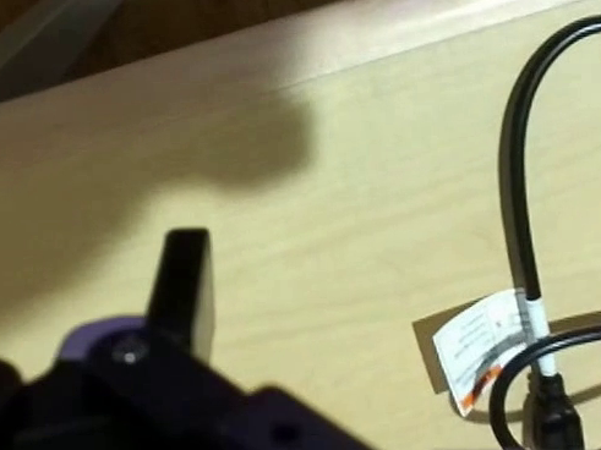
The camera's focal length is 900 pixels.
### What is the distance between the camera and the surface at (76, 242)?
About 0.433 metres.

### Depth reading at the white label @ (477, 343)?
The white label @ (477, 343) sits about 0.454 metres away.

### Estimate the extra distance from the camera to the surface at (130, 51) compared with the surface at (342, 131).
By about 0.785 metres.

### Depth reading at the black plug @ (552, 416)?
Looks like 0.457 metres.

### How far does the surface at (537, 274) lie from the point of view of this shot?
About 0.437 metres from the camera.

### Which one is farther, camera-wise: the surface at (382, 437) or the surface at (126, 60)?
The surface at (126, 60) sits farther back.

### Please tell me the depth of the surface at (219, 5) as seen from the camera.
Maybe 1.168 metres.

